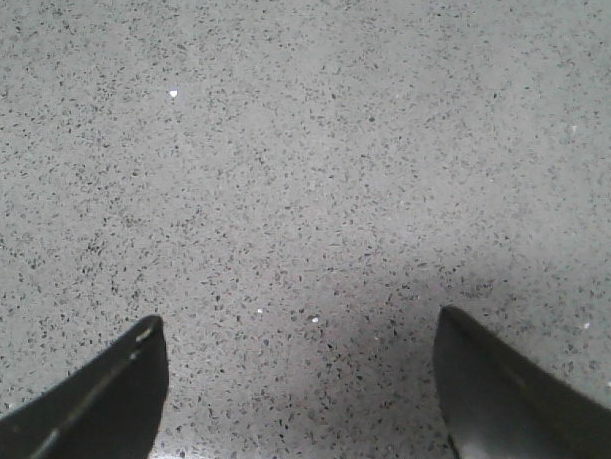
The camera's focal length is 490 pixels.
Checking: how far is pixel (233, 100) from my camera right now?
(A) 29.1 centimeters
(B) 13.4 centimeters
A
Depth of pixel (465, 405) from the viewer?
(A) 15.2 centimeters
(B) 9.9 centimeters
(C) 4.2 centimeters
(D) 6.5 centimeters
B
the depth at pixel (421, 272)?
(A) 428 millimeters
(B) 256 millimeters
B
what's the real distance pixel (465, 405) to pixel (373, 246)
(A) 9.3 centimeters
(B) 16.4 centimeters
B
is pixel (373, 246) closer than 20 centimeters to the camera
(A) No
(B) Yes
A
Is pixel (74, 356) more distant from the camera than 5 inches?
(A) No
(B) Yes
B
